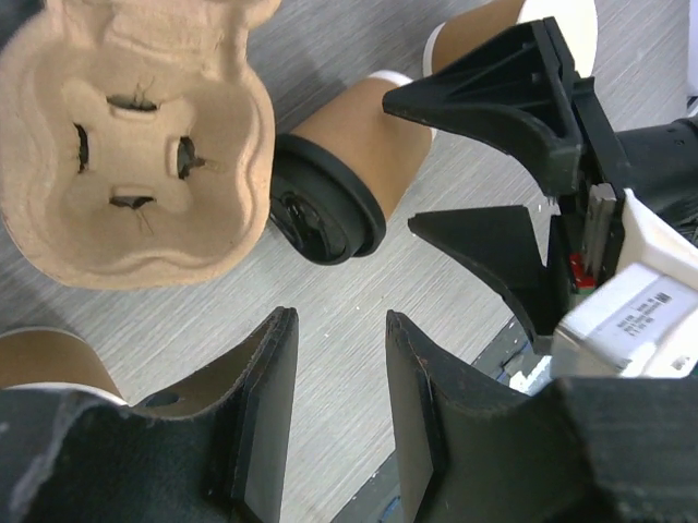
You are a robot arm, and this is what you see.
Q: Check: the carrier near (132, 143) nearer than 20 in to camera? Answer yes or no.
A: Yes
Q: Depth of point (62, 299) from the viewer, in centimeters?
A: 23.1 cm
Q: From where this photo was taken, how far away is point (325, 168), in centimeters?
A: 21.4 cm
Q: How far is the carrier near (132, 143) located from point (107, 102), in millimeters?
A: 20 mm
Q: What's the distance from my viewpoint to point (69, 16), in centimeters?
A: 14.9 cm
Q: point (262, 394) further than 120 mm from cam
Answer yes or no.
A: No
